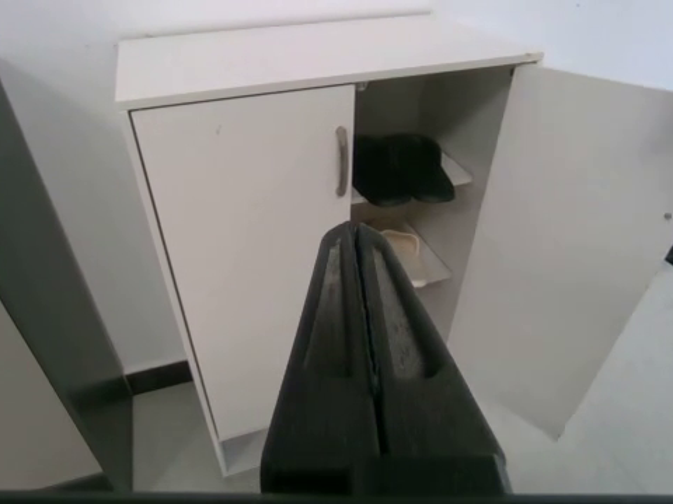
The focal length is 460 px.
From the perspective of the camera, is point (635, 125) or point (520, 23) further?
point (520, 23)

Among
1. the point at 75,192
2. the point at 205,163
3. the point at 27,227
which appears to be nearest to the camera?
the point at 205,163

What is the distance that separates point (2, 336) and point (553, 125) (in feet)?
2.111

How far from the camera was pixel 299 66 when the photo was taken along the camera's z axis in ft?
1.499

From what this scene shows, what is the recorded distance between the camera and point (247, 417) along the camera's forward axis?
2.325 ft

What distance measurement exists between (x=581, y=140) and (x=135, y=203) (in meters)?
0.604

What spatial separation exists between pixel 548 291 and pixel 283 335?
0.365m

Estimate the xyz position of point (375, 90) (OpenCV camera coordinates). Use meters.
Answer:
(0.058, -0.254, 0.731)

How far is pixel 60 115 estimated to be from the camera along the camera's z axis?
0.592 metres

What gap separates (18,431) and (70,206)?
313mm

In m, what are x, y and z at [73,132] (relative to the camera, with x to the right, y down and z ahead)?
(-0.356, -0.162, 0.607)

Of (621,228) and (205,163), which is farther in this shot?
(621,228)

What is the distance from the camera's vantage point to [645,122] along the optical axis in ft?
1.566

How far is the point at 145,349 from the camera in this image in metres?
0.875

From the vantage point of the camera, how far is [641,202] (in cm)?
51.2

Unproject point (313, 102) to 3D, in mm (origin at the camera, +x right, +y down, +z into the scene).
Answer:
(-24, -143, 444)

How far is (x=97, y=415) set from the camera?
66.3 cm

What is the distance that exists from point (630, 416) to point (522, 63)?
0.794 meters

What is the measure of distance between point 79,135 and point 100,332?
0.340 m

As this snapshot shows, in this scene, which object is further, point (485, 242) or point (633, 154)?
point (485, 242)

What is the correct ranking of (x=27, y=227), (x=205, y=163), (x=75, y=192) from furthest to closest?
(x=75, y=192) > (x=27, y=227) > (x=205, y=163)

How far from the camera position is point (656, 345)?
1.078 meters

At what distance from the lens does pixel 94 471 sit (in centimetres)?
65.8
